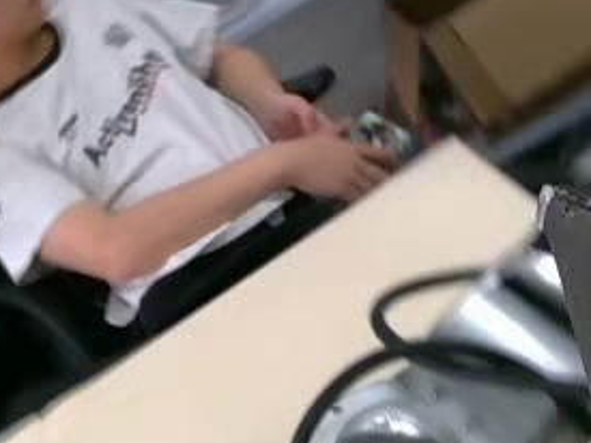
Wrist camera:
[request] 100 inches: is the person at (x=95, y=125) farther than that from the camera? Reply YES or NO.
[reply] NO.
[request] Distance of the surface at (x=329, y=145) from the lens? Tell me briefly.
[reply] The depth is 40.8 inches.
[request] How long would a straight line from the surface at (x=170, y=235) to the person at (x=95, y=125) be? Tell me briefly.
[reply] It's about 8.5 inches.
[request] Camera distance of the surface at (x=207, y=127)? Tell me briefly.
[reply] Around 45.0 inches.
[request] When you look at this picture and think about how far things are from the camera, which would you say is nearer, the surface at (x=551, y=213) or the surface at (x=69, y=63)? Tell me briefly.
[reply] The surface at (x=551, y=213) is closer.
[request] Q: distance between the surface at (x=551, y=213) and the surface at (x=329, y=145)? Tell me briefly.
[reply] I'd say 36.6 inches.
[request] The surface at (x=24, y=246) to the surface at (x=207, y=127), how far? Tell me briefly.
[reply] The distance is about 11.4 inches.
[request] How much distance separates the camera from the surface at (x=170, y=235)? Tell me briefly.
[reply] The depth is 40.1 inches.
